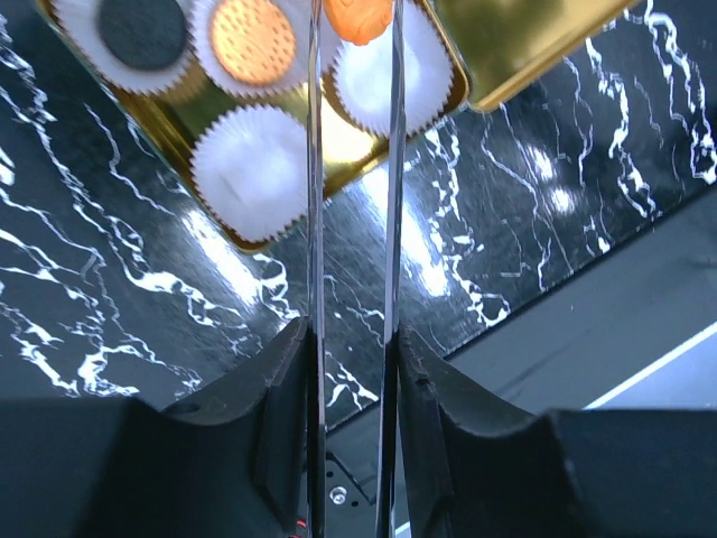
If a crop box centered on the orange cookie seen at (252, 34) were slid until it was centered on the black cookie seen at (142, 33), would it slide left or right?
left

Pulling a string tight with the black cookie seen at (142, 33) as the anchor and the orange cookie seen at (252, 34) as the far end, which way does it stretch in the image, right or left?
right

